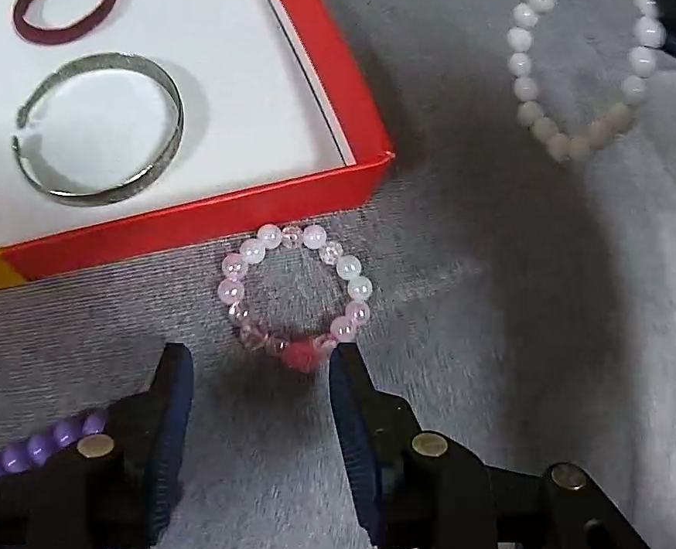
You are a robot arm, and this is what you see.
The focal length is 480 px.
- Please identify which of point (414, 219) and point (501, 66) is nearest the camera. Reply in plain English.
- Between point (414, 219) and point (501, 66), the lens is nearest to point (414, 219).
- If I'm looking through this camera, how far away is point (161, 107)? Reply in plain English.
- From the viewpoint of this photo, point (161, 107) is 6.0 in away.
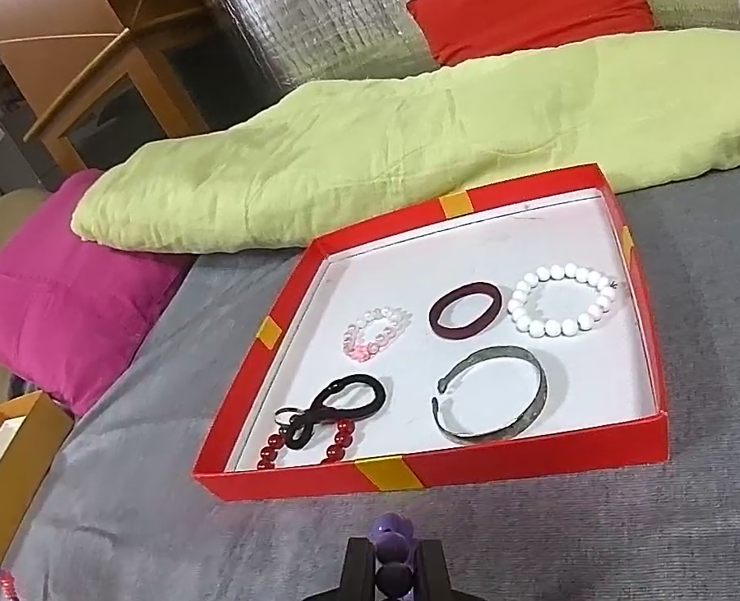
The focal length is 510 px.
- Please identify which of point (242, 233) and point (615, 528) is nearest the camera. Reply in plain English.
- Between point (242, 233) and point (615, 528), the lens is nearest to point (615, 528).
- If I'm looking through this camera, how far away is point (63, 270)? Reply in plain English.
- From the viewpoint of this photo, point (63, 270) is 23.4 in away.
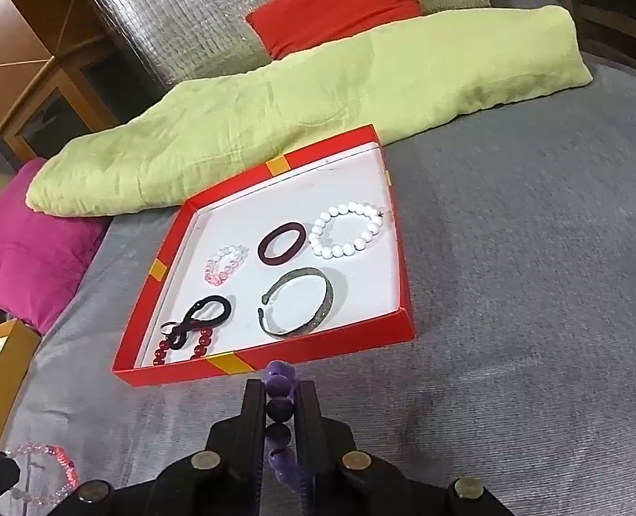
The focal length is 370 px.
- Please identify which of point (278, 419) and point (21, 40) is nearest the camera. Reply in plain English.
- Between point (278, 419) and point (21, 40), the lens is nearest to point (278, 419).
- If I'm looking through this camera, how far away is point (237, 143)? Reply in plain English.
- From the viewpoint of this photo, point (237, 143) is 17.7 in away.
